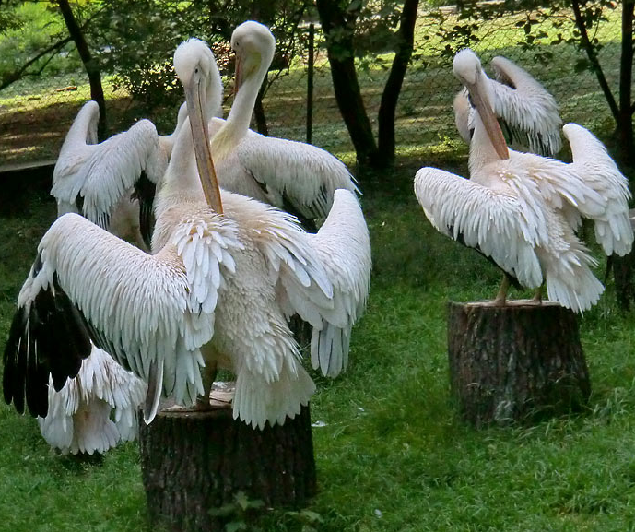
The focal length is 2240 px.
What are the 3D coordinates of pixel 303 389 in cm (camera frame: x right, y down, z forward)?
(-5, 42, 770)

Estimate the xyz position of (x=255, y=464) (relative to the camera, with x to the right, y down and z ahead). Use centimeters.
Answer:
(-22, 70, 792)

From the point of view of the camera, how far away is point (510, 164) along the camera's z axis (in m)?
9.86

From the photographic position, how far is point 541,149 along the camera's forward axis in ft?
46.6

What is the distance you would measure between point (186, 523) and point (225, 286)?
926mm

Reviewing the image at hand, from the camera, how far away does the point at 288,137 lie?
70.1 ft

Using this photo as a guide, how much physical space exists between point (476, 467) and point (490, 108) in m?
2.71

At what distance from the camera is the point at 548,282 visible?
8980 millimetres

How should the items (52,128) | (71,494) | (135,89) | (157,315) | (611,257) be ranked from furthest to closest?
1. (52,128)
2. (135,89)
3. (611,257)
4. (71,494)
5. (157,315)

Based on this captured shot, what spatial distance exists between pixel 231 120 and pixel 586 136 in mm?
1757

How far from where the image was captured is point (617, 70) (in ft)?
76.7

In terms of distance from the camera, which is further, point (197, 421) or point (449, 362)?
point (449, 362)

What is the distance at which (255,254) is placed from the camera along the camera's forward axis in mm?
7798

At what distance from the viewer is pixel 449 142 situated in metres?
21.1

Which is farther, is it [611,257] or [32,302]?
[611,257]

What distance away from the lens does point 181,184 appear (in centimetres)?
869

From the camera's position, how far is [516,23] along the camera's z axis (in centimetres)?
1679

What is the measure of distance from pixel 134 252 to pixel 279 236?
58cm

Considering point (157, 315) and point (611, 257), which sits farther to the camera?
point (611, 257)

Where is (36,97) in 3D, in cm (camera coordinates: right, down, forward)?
(-319, -191, 2535)

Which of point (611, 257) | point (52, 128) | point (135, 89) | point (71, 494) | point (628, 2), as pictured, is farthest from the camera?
point (52, 128)

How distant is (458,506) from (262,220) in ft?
4.03

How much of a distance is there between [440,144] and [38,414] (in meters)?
13.3
